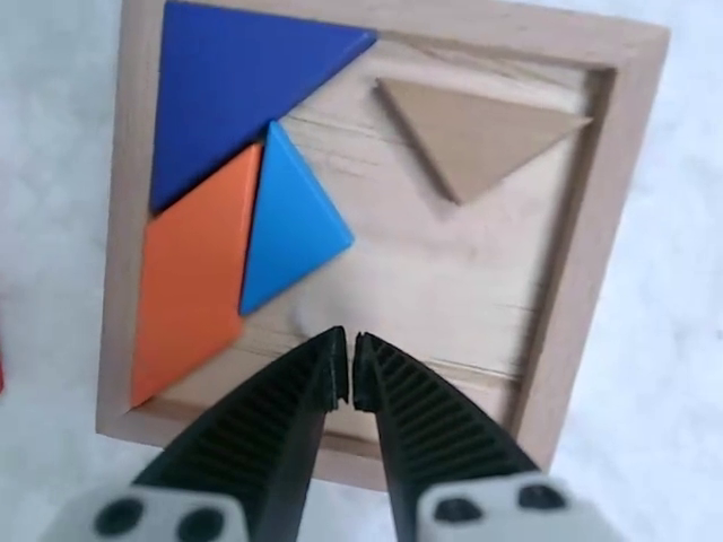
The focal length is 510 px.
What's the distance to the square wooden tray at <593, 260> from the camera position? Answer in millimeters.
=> Looks like 128 millimeters.
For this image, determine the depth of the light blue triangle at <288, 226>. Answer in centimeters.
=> 12.8 centimeters, roughly.
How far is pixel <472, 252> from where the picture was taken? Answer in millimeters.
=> 131 millimeters from the camera.
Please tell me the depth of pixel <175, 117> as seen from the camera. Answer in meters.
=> Depth: 0.125 meters.
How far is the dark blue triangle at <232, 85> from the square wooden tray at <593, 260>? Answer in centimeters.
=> Somewhere around 9.9 centimeters.
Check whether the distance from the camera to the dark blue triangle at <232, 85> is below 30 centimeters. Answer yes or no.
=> Yes
